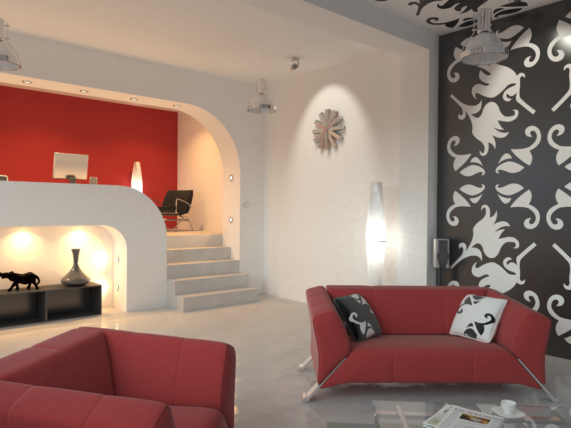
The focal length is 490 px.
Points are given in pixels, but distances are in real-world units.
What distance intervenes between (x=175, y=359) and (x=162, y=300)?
462 cm

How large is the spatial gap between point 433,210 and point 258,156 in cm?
342

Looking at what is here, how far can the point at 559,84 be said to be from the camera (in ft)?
15.9

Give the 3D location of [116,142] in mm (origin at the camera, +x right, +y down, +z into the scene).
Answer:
(-3334, -1401, 9741)

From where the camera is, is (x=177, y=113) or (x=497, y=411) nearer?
(x=497, y=411)

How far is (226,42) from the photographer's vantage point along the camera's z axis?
6151 mm

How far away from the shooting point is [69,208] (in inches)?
248

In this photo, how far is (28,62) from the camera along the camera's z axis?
19.6 ft

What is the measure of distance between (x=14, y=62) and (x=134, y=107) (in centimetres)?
570

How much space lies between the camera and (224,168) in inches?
330

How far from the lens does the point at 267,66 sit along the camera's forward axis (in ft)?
23.4

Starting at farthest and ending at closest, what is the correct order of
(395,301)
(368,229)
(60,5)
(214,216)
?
(214,216) → (368,229) → (60,5) → (395,301)

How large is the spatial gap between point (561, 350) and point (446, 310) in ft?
4.89

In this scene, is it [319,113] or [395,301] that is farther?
[319,113]

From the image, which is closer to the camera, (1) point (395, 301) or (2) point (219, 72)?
(1) point (395, 301)

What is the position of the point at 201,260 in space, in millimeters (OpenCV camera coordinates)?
(-1343, 740, 7860)

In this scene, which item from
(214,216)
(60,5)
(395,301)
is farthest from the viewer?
(214,216)

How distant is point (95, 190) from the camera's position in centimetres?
650

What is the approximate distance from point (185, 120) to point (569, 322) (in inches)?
315

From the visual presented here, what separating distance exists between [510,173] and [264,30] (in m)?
3.16

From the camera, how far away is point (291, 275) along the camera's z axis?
309 inches

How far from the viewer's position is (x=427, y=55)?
18.8 ft

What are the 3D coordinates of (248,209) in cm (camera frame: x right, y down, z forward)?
(-61, -8, 816)
